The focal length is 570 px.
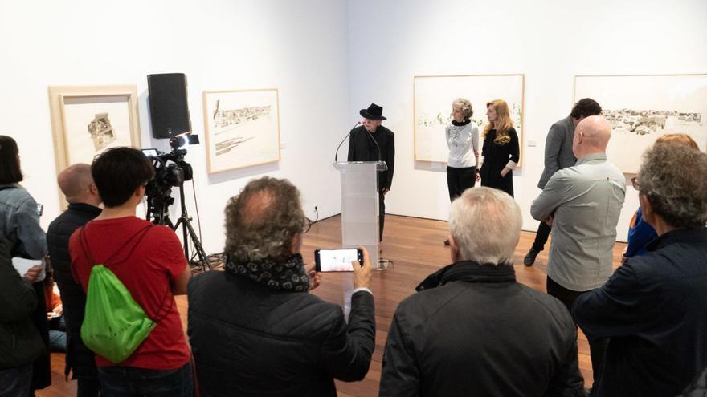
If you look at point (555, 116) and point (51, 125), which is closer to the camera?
point (51, 125)

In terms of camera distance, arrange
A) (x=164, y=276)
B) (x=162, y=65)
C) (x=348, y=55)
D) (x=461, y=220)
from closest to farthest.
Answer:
(x=461, y=220), (x=164, y=276), (x=162, y=65), (x=348, y=55)

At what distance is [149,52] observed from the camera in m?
5.72

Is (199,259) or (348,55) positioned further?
(348,55)

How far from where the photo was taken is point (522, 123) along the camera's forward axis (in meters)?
7.34

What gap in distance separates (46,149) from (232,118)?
7.26 ft

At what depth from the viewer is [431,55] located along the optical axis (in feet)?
26.0

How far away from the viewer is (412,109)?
26.9ft

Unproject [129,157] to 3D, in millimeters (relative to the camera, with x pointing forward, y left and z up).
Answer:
(2186, 853, 156)

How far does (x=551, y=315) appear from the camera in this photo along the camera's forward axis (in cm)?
161

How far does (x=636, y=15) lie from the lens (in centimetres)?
646

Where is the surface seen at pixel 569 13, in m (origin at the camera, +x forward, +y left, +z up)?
(6.82, -2.57, 2.21)

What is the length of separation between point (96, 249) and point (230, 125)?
478 centimetres

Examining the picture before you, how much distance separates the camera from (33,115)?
190 inches

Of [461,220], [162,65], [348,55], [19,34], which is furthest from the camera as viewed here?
[348,55]

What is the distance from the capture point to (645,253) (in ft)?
6.00

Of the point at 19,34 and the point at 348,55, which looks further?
the point at 348,55

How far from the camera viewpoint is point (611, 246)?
10.3 feet

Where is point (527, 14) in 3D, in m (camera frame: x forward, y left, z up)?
(7.10, -2.15, 2.29)

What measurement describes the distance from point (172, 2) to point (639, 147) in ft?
17.8

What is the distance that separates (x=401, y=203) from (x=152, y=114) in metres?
4.08

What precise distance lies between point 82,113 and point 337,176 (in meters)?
4.17

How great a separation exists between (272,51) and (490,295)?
245 inches
